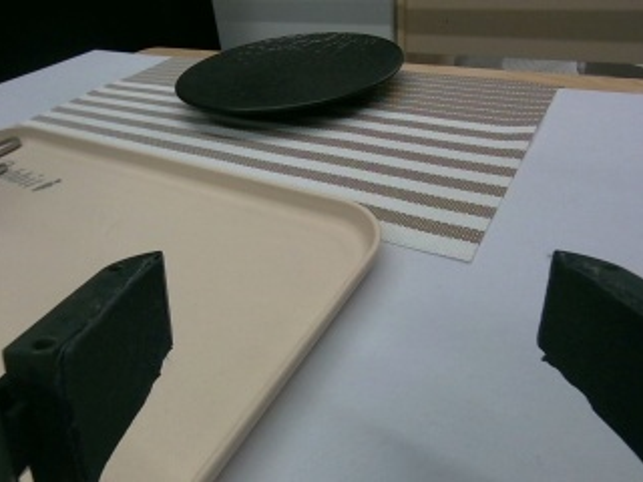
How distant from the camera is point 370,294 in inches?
7.75

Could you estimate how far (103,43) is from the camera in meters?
1.051

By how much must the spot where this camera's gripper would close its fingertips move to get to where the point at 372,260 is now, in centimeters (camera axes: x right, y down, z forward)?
(1.6, 0.2, 8.6)

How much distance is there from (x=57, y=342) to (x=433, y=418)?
124 millimetres

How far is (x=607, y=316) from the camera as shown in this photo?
0.080 m

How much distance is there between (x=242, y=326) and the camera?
0.613 ft

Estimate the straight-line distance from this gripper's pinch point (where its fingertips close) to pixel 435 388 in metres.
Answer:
0.073

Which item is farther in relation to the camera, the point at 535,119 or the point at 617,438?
the point at 535,119

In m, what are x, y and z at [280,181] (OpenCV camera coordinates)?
(-0.027, -0.038, 0.282)

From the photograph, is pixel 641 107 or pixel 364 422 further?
pixel 641 107

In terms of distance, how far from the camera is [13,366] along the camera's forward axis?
6.0 centimetres

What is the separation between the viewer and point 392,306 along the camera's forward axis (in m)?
0.190

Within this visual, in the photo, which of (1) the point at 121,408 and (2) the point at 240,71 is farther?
(2) the point at 240,71

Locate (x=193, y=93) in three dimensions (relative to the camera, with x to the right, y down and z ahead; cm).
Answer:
(-11.2, -13.0, 38.3)

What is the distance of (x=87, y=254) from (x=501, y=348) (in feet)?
0.699

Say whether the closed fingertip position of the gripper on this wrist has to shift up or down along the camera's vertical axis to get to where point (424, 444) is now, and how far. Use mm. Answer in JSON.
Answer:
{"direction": "down", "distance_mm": 60}

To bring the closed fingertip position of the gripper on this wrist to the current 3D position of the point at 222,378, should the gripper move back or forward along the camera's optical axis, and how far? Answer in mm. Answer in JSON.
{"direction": "forward", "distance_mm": 55}

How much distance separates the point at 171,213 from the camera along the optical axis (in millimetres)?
262

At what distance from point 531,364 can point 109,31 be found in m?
1.222

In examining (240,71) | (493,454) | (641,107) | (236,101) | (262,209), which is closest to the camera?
(493,454)

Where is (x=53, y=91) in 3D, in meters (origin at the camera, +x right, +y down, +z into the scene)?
(-0.315, -0.176, 0.505)

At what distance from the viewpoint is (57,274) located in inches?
8.97

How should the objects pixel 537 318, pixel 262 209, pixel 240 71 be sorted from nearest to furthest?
pixel 537 318
pixel 262 209
pixel 240 71

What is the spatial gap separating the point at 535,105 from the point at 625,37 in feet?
3.684

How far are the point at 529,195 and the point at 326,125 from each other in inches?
6.43

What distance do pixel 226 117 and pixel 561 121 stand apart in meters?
0.262

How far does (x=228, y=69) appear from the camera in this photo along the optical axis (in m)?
0.436
